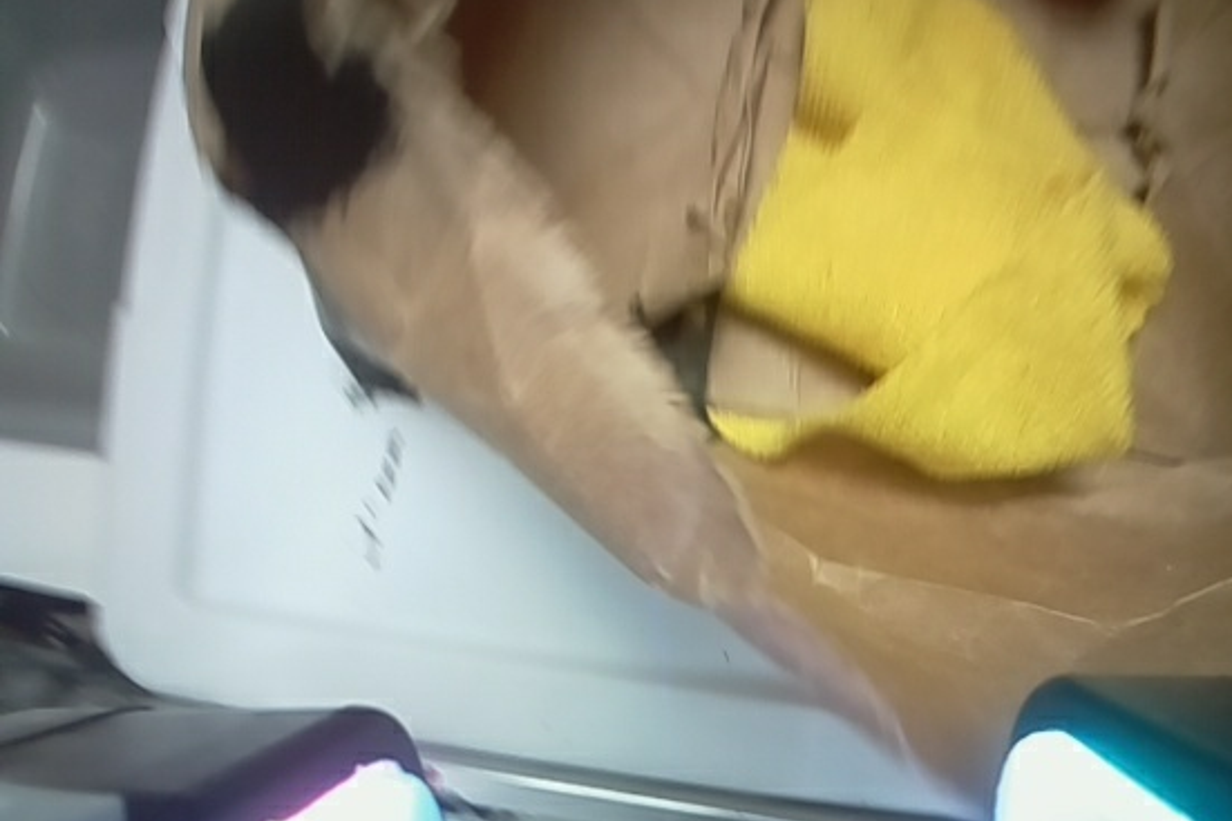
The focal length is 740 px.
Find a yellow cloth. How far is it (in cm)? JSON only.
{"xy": [964, 285], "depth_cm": 16.6}
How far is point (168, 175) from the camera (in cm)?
20.4
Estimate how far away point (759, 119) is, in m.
0.189
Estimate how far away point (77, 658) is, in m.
0.208
